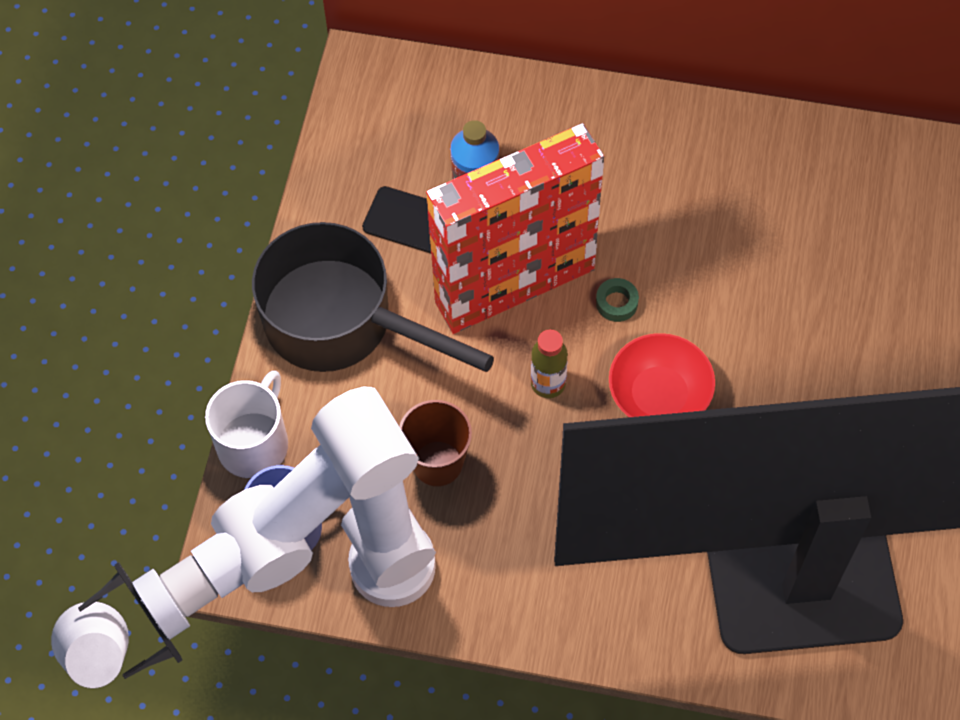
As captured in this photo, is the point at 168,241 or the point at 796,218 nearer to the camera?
the point at 796,218

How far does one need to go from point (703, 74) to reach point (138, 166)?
4.575 ft

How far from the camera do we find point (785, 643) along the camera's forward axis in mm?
2154

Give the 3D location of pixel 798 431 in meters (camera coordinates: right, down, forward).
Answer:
(0.312, 0.070, 1.774)

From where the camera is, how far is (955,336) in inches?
92.24

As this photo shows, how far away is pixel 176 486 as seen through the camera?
3.224 metres

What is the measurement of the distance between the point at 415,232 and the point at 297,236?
16.9 centimetres

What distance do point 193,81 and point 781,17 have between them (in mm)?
1566

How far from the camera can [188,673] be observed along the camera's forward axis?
3.072 m

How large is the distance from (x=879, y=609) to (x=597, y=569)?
0.340 metres

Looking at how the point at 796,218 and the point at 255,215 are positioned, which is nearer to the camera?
the point at 796,218

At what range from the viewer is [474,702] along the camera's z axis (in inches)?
119.81

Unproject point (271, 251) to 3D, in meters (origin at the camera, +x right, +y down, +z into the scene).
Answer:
(-0.267, -0.139, 2.319)

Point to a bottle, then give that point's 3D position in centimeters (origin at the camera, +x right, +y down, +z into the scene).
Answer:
(549, 365), at (8.6, 0.7, 223.2)

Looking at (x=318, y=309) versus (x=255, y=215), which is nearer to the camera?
(x=318, y=309)

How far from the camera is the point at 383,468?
6.002 feet

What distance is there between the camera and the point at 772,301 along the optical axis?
7.773ft

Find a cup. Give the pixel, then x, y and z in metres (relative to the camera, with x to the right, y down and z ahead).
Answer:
(90, 644), at (-0.401, 0.293, 1.868)

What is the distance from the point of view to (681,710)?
3032mm
